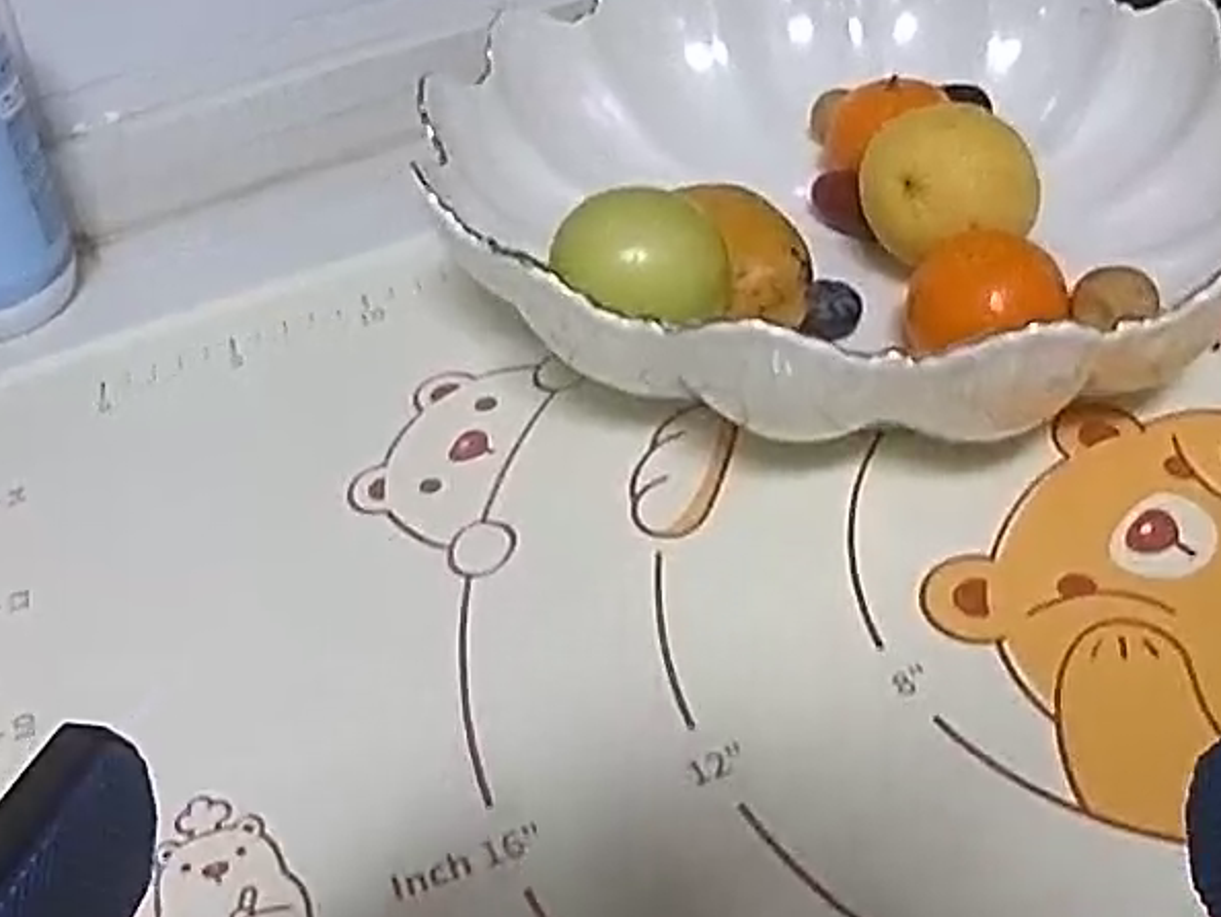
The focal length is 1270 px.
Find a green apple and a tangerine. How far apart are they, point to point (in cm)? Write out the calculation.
Green apple: at (636, 249), depth ≈ 31.8 cm
Tangerine: at (979, 288), depth ≈ 33.9 cm
Difference in the image plane ≈ 9.3 cm
Depth difference = 33.9 - 31.8 = 2.1 cm
Straight-line distance = sqrt(difference in the image plane^2 + depth difference^2) = sqrt(9.3^2 + 2.1^2) = 9.5 cm
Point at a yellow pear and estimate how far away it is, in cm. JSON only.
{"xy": [952, 184], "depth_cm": 36.1}
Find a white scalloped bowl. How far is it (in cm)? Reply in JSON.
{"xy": [1113, 87], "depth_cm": 44.6}
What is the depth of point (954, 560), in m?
0.31
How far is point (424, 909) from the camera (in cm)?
24.6
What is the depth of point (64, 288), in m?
0.45
